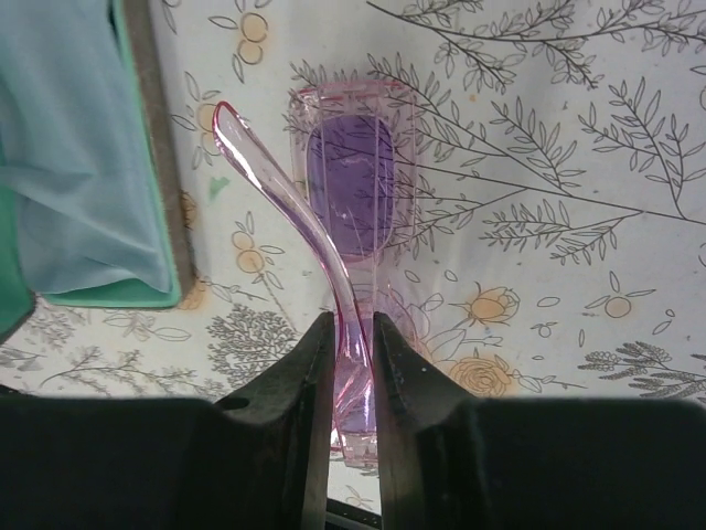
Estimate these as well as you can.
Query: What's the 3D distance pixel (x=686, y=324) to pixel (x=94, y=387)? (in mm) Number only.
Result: 298
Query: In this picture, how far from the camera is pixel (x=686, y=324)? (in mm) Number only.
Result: 164
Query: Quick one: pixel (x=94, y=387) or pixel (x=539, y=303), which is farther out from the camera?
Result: pixel (x=94, y=387)
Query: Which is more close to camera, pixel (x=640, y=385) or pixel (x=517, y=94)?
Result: pixel (x=517, y=94)
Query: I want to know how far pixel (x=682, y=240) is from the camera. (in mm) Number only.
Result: 151
